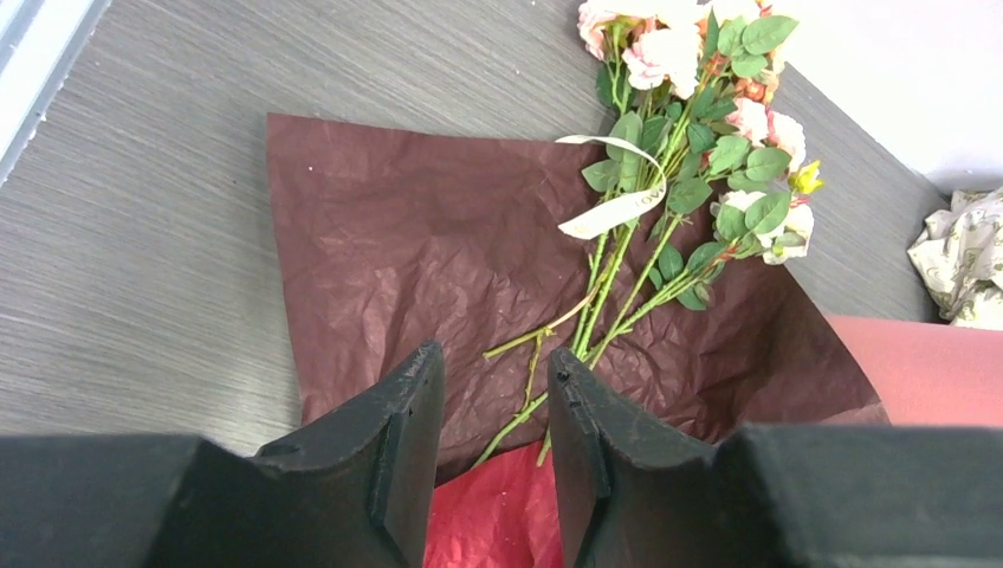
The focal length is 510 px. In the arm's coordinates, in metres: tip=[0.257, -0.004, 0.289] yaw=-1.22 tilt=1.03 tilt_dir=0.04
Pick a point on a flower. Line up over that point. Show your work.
Flower: at (662, 53)
Going straight down, the gripper lands at: (345, 337)
Offset right in the image ≈ 0.265 m
Offset up in the image ≈ 0.256 m
Image right, in the arm's axes = (cos(yaw), sin(yaw)) = (cos(-1.22), sin(-1.22)) = (0.344, -0.939)
Image up, in the arm's axes = (-sin(yaw), cos(yaw)) = (0.939, 0.344)
Move = offset right × image right + offset up × image up = 0.265 × (0.344, -0.939) + 0.256 × (0.939, 0.344) = (0.332, -0.161) m
New position = tip + move = (0.257, -0.004) + (0.332, -0.161) = (0.589, -0.165) m
Distance to move = √(0.332² + (-0.161)²) = 0.369 m
Already lined up (within 0.02 m)? 0.369 ≥ 0.02, so no
